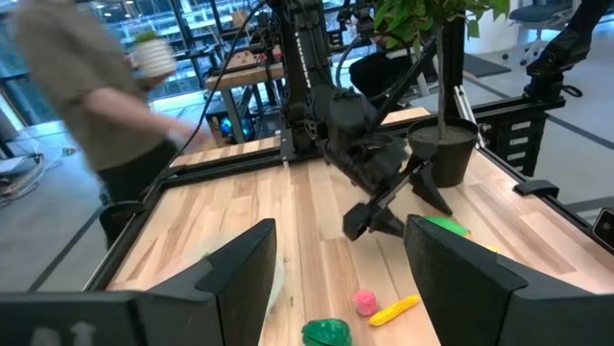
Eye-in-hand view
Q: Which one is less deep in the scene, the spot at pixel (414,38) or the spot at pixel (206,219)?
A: spot at pixel (414,38)
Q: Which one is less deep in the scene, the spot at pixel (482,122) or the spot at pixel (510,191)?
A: spot at pixel (510,191)
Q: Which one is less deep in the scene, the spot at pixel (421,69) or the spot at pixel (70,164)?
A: spot at pixel (421,69)
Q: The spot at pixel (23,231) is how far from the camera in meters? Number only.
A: 2.414
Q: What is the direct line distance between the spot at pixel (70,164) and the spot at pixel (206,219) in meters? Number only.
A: 3.850
